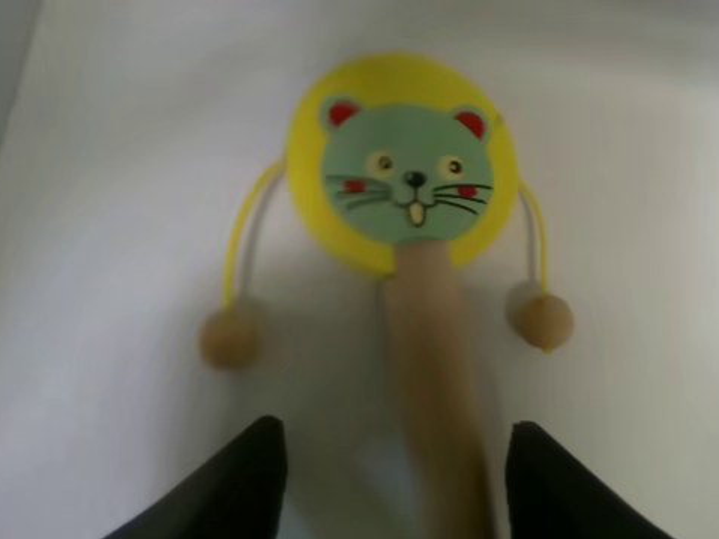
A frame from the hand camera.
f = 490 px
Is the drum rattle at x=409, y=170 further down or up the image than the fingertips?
Up.

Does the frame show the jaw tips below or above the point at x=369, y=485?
Above.

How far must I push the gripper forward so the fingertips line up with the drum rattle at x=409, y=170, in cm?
Roughly 3.5 centimeters.

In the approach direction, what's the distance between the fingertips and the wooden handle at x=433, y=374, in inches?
Roughly 0.3 inches.

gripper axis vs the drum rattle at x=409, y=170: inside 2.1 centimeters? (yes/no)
No.

